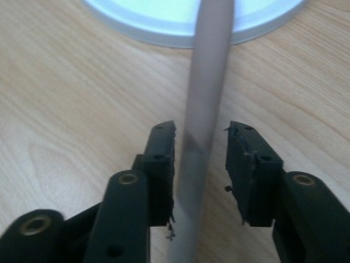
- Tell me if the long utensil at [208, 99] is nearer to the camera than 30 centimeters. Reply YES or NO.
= YES
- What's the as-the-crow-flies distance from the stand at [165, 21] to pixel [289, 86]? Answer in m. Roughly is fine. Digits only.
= 0.09
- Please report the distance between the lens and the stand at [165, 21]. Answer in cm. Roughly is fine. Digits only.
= 16
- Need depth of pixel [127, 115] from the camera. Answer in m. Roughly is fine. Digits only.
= 0.15
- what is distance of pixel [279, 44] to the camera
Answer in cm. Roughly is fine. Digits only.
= 16
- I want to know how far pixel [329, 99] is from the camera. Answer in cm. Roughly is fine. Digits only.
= 15
